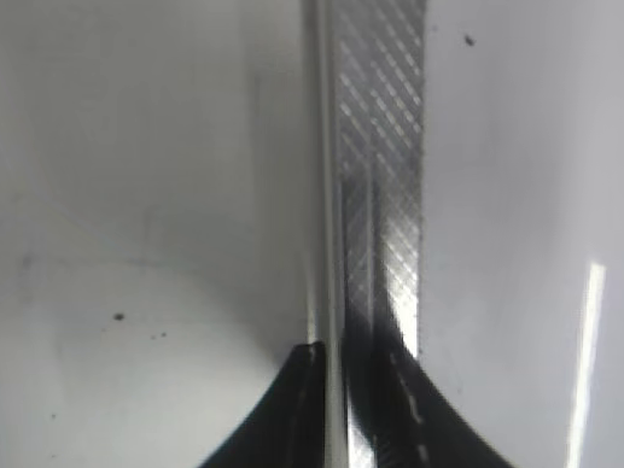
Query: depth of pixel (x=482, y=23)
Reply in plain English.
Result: Looks like 10.8 centimeters.
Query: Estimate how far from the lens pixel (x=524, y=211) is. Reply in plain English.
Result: I'd estimate 12.3 centimeters.
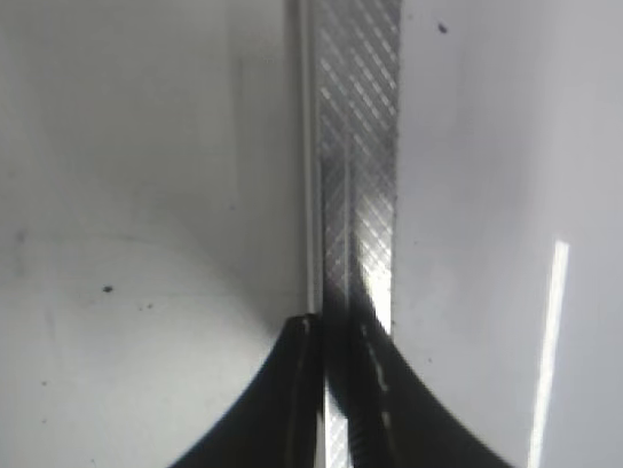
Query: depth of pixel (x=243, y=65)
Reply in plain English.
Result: Looks like 10.3 centimeters.
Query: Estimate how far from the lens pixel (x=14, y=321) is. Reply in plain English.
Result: I'd estimate 11.4 centimeters.
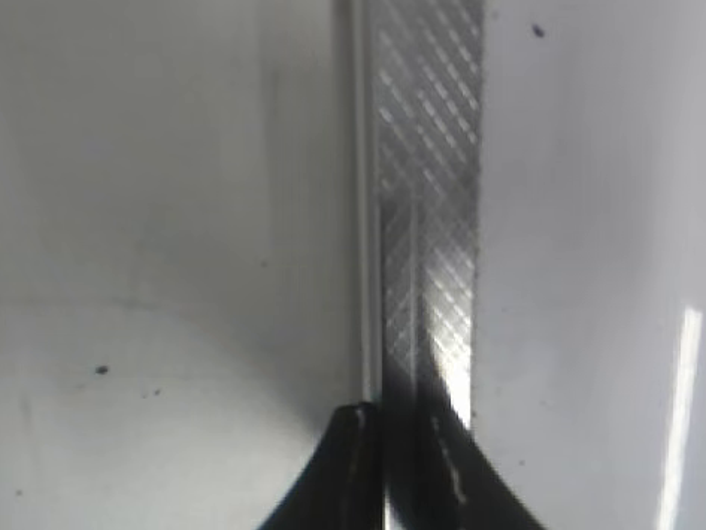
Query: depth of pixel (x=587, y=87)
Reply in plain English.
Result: Looks like 10.9 centimeters.
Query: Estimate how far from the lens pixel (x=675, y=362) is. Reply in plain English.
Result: I'd estimate 13.2 centimeters.
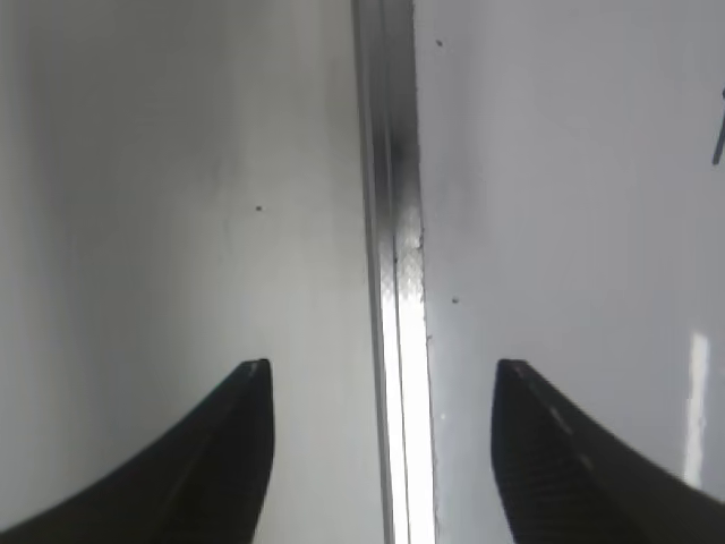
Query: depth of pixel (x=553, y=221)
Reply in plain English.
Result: Looks like 21.0 centimeters.
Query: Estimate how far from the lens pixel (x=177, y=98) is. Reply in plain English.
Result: I'd estimate 19.5 centimeters.
